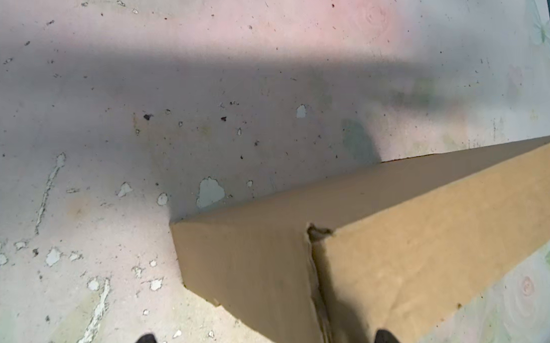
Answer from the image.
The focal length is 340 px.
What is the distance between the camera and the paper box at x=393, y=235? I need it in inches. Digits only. 4.2
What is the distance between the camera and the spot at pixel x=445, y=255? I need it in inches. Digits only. 4.8
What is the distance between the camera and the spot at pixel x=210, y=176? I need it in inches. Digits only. 9.1
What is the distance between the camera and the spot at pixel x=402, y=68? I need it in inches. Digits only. 14.0
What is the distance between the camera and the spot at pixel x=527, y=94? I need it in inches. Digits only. 19.8
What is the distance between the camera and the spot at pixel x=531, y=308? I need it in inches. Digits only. 17.7
